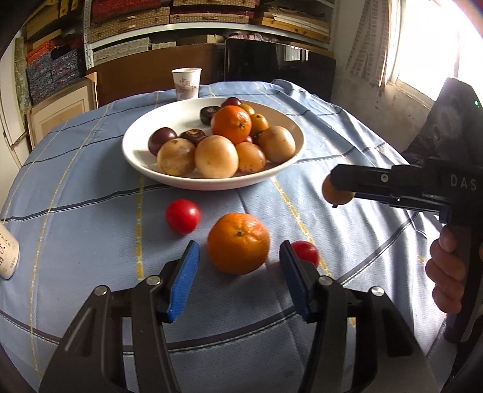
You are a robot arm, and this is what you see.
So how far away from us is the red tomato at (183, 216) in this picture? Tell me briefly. The range from the camera to the red tomato at (183, 216) is 0.147 m.
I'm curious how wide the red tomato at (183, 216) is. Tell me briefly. The red tomato at (183, 216) is roughly 0.030 m across.
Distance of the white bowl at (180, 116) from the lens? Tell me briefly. The white bowl at (180, 116) has a depth from the camera of 0.303 m.
